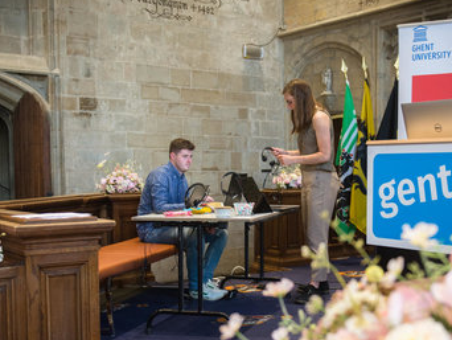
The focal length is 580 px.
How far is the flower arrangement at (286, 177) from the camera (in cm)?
680.9
